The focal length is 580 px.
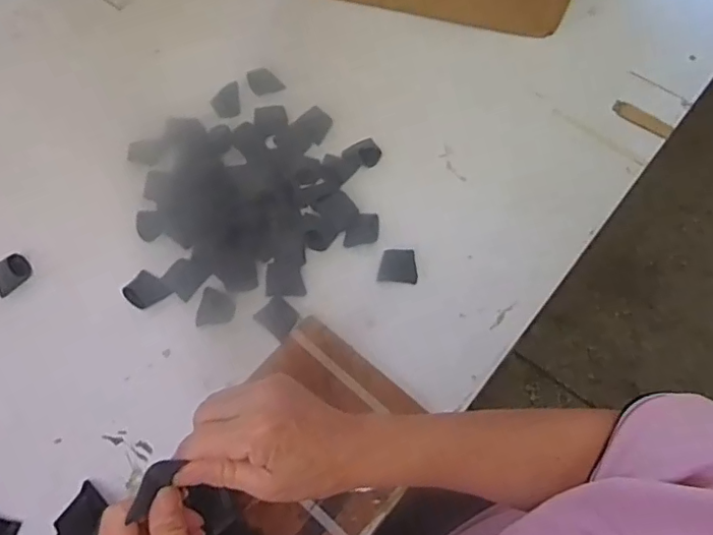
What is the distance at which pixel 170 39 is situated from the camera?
80.3cm

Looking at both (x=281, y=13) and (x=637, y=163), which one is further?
(x=281, y=13)

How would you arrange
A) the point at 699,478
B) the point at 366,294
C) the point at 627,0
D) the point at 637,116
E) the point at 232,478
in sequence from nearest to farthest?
1. the point at 699,478
2. the point at 232,478
3. the point at 366,294
4. the point at 637,116
5. the point at 627,0

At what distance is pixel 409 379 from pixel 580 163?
0.340m

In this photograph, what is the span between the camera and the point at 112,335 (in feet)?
2.094

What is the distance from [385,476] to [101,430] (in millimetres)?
351

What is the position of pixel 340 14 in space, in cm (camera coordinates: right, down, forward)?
(-2.2, -34.8, 80.5)

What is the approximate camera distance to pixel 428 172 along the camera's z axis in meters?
0.690

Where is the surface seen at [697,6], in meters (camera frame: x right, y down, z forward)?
(0.484, -0.371, 0.794)

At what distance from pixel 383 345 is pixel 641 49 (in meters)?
0.544

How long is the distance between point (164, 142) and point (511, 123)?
42.3 cm

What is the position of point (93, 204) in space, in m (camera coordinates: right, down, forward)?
(-0.310, -0.074, 0.711)

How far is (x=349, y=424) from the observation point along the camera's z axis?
36.4 centimetres

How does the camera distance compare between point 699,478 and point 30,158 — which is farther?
point 30,158

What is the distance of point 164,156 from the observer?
706 mm

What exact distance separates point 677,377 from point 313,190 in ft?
3.586

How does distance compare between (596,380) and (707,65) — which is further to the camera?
(596,380)

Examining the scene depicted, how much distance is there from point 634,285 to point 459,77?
2.936ft

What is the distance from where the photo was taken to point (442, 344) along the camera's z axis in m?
0.607

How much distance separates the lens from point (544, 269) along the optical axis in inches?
24.70

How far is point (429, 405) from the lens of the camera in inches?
22.49

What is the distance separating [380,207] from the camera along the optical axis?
667mm

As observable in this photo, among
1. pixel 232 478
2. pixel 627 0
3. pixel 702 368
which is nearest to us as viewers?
pixel 232 478
